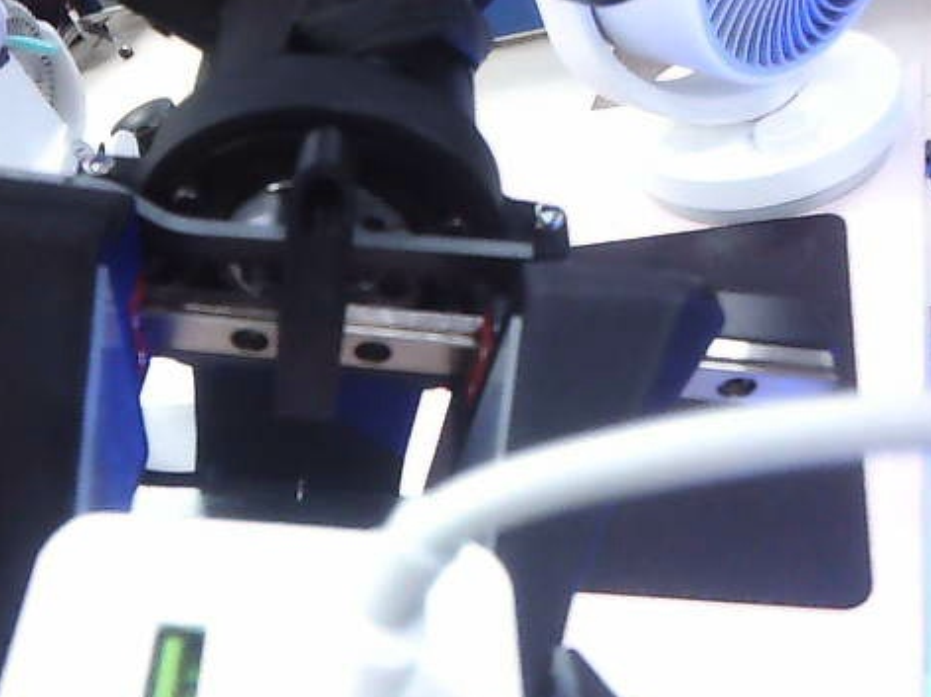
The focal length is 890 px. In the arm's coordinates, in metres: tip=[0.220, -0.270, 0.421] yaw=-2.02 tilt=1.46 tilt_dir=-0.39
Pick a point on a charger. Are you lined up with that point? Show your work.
Charger: at (246, 658)
Spot straight below the gripper: (270, 661)
Error right in the image ~ 0.008 m, after correcting for the viewing angle (in raw pixels, the point is left of the landing spot)
Error up in the image ~ -0.010 m
Image right, in the arm's axes = (cos(yaw), sin(yaw)) = (cos(-2.02), sin(-2.02)) = (-0.434, -0.901)
Image up, in the arm's axes = (-sin(yaw), cos(yaw)) = (0.901, -0.434)
Move = error right * image right + error up * image up = 0.008 * (-0.434, -0.901) + (-0.010) * (0.901, -0.434) = (-0.012, -0.003) m
Target = tip + move = (0.220, -0.270) + (-0.012, -0.003) = (0.208, -0.273) m
Length of the move = sqrt((-0.012)**2 + (-0.003)**2) = 0.012 m
Lined up (within 0.02 m)? 0.012 < 0.02, so yes
